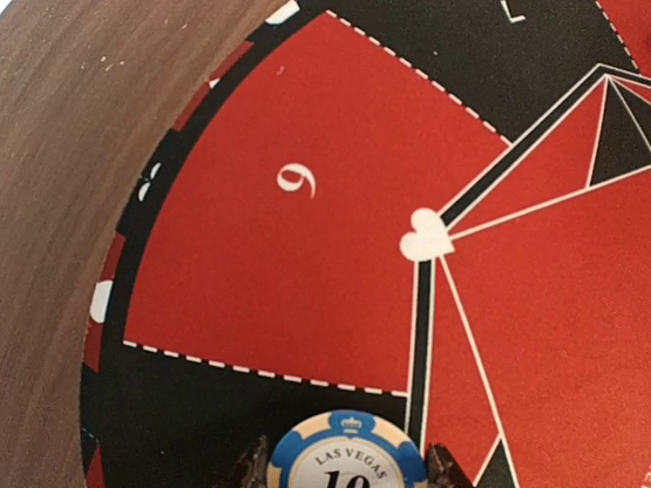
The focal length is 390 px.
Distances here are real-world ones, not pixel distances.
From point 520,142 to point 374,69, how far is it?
5.7 cm

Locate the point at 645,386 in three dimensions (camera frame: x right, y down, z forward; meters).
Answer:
(0.107, 0.047, 0.095)

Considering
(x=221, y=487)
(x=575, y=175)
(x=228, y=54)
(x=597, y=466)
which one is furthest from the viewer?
(x=228, y=54)

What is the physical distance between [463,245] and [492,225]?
1.2 cm

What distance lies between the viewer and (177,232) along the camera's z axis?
0.120m

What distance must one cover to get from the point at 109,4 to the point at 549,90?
0.210 metres

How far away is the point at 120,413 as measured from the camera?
0.106 meters

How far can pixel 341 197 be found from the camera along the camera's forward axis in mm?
119

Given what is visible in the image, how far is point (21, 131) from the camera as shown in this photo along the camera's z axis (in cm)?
14.3

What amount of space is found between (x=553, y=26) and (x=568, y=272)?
10.9 cm

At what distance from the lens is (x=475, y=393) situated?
0.101 m

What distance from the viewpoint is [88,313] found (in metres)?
0.118

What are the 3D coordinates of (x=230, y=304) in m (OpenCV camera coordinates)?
(-0.028, 0.018, 0.113)

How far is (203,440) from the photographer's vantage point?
0.103 metres

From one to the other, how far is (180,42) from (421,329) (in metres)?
0.145

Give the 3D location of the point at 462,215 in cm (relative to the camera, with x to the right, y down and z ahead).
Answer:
(4.2, -0.9, 11.5)

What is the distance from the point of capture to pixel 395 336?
0.107 meters

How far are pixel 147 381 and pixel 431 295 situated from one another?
0.090m

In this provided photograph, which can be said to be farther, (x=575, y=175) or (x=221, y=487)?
(x=575, y=175)

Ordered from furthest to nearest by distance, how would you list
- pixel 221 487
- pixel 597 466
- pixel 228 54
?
pixel 228 54
pixel 597 466
pixel 221 487

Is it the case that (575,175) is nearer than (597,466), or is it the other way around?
(597,466)

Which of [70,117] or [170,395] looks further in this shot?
[70,117]

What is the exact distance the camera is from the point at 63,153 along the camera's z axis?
0.446ft
